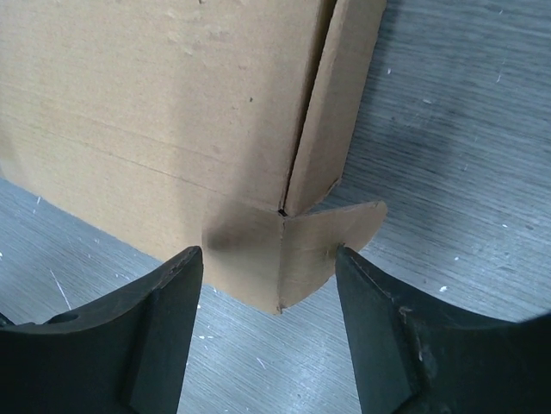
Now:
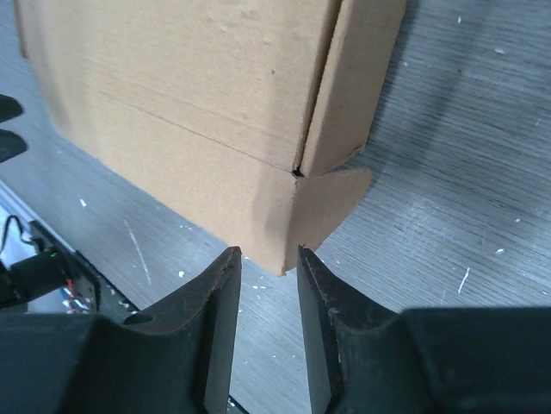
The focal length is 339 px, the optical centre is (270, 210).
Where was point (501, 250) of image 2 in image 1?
[444, 288]
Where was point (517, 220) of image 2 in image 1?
[456, 258]
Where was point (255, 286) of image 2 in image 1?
[202, 336]
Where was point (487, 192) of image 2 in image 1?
[427, 233]
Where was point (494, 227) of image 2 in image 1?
[436, 266]
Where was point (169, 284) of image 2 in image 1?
hidden
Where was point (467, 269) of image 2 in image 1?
hidden
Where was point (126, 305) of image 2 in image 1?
hidden
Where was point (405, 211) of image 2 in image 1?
hidden
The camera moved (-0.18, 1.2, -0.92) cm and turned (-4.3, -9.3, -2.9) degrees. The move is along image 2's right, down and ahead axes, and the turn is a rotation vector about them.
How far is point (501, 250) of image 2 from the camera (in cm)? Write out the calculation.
In image 1: (444, 288)
Lens distortion: small
With the camera's turn undone = (444, 288) rotated by (4.3, 9.3, 2.9) degrees = (513, 279)
Shift in y = 279 - 250 = 29 px
Pixels from centre = 279 - 210 = 69 px
Depth = (focal length * move down - pixels from centre * move ahead) / shift = (339 * 1.2 - 69 * (-0.92)) / 29 = (406.8 - (-63.48)) / 29 = 470.28 / 29 = 16.2 cm
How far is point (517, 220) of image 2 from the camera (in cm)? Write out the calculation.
In image 1: (456, 258)
Lens distortion: small
With the camera's turn undone = (456, 258) rotated by (4.3, 9.3, 2.9) degrees = (531, 248)
Shift in y = 248 - 220 = 28 px
Pixels from centre = 248 - 210 = 38 px
Depth = (focal length * move down - pixels from centre * move ahead) / shift = (339 * 1.2 - 38 * (-0.92)) / 28 = (406.8 - (-34.96)) / 28 = 441.76 / 28 = 15.8 cm
